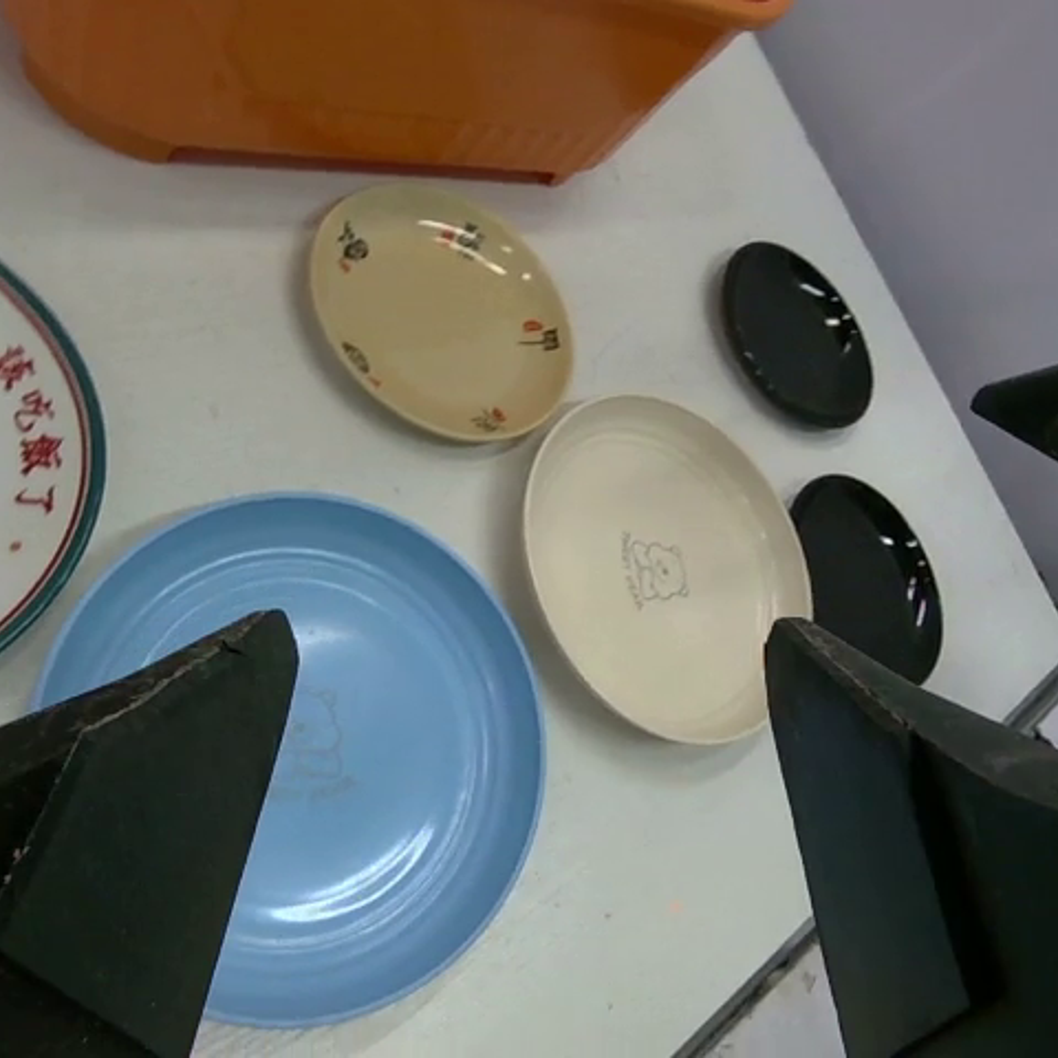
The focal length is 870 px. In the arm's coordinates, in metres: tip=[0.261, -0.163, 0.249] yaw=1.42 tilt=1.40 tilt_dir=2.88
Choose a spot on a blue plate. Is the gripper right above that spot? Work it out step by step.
Blue plate: pixel (400, 816)
Going straight down, the gripper lands at: (203, 819)
Error right in the picture ≈ 0.077 m
Error up in the picture ≈ 0.009 m
Picture right, in the arm's axes = (cos(yaw), sin(yaw)) = (cos(1.42), sin(1.42)) = (0.150, 0.989)
Picture up, in the arm's axes = (-sin(yaw), cos(yaw)) = (-0.989, 0.150)
Move = error right × picture right + error up × picture up = 0.077 × (0.150, 0.989) + 0.009 × (-0.989, 0.150) = (0.003, 0.078) m
Goal = tip + move = (0.261, -0.163) + (0.003, 0.078) = (0.264, -0.085) m
Distance to move = √(0.003² + 0.078²) = 0.078 m
Lined up (within 0.02 m)? 0.078 ≥ 0.02, so no
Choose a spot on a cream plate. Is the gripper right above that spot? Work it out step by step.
Cream plate: pixel (664, 552)
Going straight down, the gripper lands at: (203, 819)
Error right in the picture ≈ 0.221 m
Error up in the picture ≈ 0.169 m
Picture right, in the arm's axes = (cos(yaw), sin(yaw)) = (cos(1.42), sin(1.42)) = (0.150, 0.989)
Picture up, in the arm's axes = (-sin(yaw), cos(yaw)) = (-0.989, 0.150)
Move = error right × picture right + error up × picture up = 0.221 × (0.150, 0.989) + 0.169 × (-0.989, 0.150) = (-0.134, 0.244) m
Goal = tip + move = (0.261, -0.163) + (-0.134, 0.244) = (0.127, 0.081) m
Distance to move = √((-0.134)² + 0.244²) = 0.278 m
Lined up (within 0.02 m)? 0.278 ≥ 0.02, so no
